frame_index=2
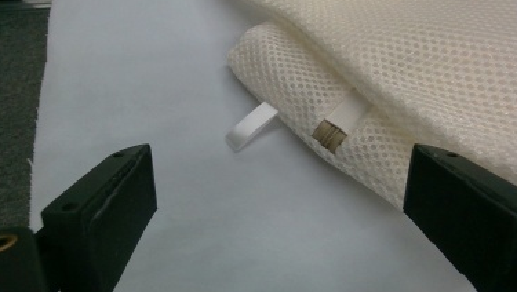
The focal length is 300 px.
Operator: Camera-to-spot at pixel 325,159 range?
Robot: 165mm
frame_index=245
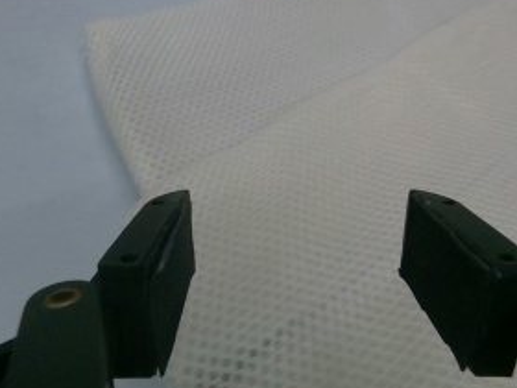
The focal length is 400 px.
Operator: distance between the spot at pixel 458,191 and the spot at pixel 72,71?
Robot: 205mm
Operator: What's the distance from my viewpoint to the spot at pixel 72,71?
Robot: 208mm
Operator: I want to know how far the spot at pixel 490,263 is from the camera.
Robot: 70mm
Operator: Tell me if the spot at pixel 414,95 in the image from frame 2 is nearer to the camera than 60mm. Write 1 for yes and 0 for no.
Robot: 0
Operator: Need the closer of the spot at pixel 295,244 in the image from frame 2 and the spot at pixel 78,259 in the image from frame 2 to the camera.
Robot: the spot at pixel 78,259 in the image from frame 2
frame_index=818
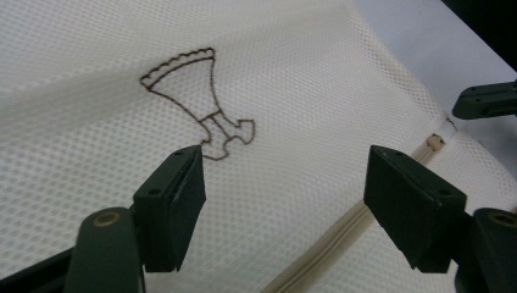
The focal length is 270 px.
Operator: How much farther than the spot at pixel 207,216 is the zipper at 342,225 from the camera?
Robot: 28mm
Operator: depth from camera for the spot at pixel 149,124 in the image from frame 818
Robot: 161mm
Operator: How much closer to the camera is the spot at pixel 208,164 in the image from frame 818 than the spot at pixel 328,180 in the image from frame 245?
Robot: 28mm
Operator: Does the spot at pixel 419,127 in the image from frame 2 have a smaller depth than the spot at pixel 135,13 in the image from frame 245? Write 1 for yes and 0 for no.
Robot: 1
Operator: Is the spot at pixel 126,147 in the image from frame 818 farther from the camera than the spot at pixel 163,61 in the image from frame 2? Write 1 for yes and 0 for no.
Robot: 0
